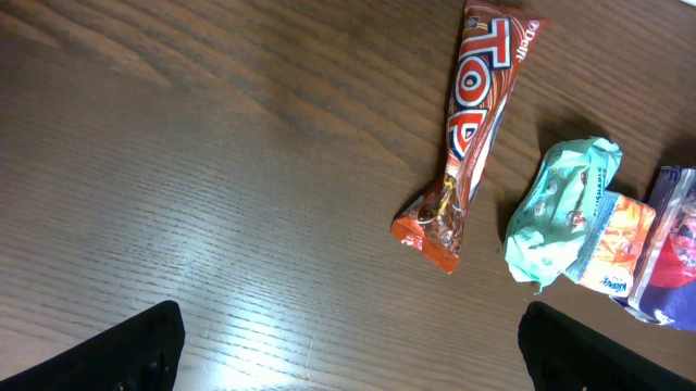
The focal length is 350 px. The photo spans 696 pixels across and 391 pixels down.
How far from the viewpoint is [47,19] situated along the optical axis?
0.197 m

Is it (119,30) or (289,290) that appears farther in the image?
(289,290)

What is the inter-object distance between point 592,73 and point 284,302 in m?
0.286

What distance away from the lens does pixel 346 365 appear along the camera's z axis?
0.906 ft

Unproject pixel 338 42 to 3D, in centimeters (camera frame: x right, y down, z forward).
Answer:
(-0.8, -9.9, 22.7)

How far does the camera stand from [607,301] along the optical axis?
31.0 centimetres

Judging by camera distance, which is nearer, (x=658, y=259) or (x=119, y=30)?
(x=119, y=30)

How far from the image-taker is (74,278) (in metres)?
0.227

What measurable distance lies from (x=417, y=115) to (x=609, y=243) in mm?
170

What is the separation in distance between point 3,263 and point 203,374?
145mm

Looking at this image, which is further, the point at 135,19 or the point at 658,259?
the point at 658,259

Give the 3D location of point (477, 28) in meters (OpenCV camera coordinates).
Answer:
(0.080, -0.106, 0.221)

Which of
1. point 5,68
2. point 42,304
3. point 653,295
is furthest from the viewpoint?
point 653,295

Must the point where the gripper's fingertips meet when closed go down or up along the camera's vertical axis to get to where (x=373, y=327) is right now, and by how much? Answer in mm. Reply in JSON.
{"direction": "down", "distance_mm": 68}

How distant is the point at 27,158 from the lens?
20.9 cm

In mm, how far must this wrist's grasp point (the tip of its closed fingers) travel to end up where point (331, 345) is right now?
193

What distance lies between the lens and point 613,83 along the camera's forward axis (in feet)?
0.878

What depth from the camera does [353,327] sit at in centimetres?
27.1

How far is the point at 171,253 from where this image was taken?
0.235 meters

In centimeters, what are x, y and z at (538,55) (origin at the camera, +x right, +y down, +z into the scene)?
(13.5, -10.2, 25.3)

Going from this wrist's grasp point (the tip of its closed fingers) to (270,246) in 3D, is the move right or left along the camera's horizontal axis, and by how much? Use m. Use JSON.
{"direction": "left", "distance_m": 0.055}

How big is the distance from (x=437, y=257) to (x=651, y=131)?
21.1 centimetres

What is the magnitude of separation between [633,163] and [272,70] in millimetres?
292

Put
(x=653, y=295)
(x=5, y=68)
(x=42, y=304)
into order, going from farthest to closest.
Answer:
(x=653, y=295), (x=42, y=304), (x=5, y=68)

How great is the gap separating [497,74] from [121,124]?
232 millimetres

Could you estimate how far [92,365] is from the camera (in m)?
0.064

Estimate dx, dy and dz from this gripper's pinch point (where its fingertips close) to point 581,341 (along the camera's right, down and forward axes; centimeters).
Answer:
(4.7, -0.4, -2.5)
